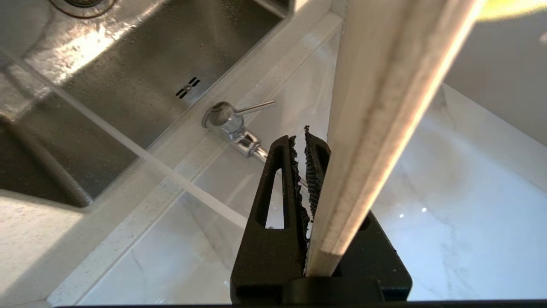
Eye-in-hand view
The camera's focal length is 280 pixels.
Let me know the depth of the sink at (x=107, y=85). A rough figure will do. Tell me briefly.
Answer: The sink at (x=107, y=85) sits about 19 in away.
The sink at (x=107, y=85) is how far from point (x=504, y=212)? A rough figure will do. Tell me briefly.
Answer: Straight line: 31 in.
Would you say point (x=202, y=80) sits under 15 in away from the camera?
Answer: no
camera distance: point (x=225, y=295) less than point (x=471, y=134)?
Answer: yes
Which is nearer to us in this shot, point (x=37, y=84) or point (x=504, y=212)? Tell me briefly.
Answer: I'd say point (x=37, y=84).
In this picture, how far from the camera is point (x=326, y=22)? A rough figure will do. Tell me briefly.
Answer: 27 in, roughly.
